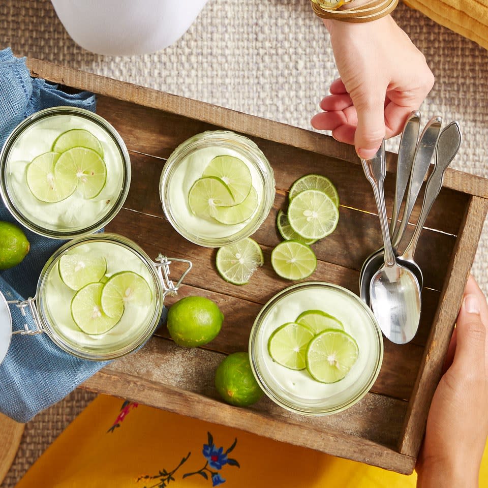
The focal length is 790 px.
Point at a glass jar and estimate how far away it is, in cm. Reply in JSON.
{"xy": [302, 381], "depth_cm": 60.0}
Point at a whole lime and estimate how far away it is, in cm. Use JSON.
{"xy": [194, 321], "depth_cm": 58.5}
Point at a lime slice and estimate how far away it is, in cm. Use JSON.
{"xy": [83, 170], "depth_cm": 57.7}
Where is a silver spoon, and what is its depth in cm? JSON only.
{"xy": [391, 274], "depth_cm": 61.5}
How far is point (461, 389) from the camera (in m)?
0.605
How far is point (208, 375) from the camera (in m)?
0.618
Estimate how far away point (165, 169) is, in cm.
59.4
